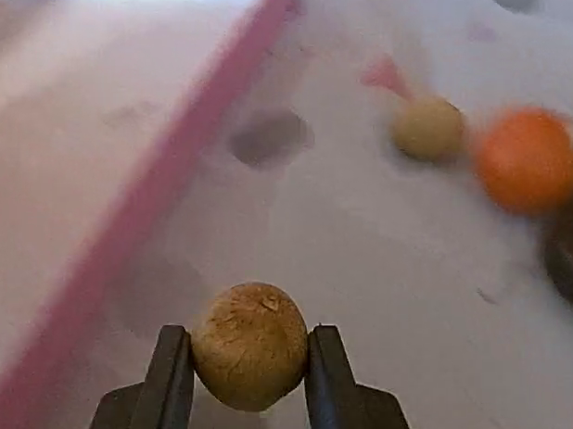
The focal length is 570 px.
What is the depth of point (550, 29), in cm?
28.1
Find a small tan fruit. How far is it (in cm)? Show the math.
Pixel: (248, 344)
Edge pixels: (202, 382), (299, 309)
Size in pixels = √((299 - 202)² + (382 - 309)²) = 121 px
True size ≈ 2.5 cm
Distance from the camera = focal length × true size / size in pixels = 570 × 2.5 / 121 = 11.8 cm
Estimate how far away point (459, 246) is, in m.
0.19
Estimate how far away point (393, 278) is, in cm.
18.8
